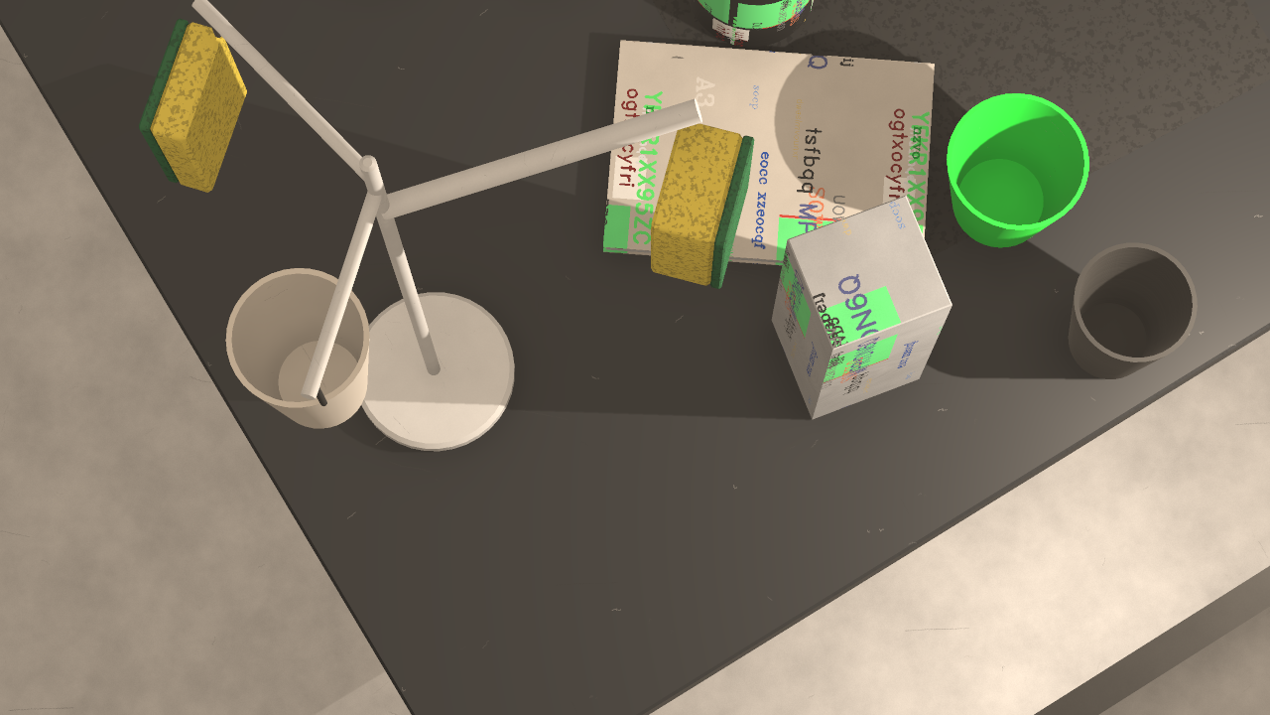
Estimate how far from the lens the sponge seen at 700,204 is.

Around 1.44 m.

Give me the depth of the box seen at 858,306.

I'd estimate 1.65 m.

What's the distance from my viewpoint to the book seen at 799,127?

About 1.87 m.

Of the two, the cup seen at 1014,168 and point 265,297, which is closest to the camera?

Point 265,297 is nearer the lens.

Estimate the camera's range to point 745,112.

I'd estimate 1.87 m.

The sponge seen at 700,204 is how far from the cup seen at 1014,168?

My estimate is 0.49 m.

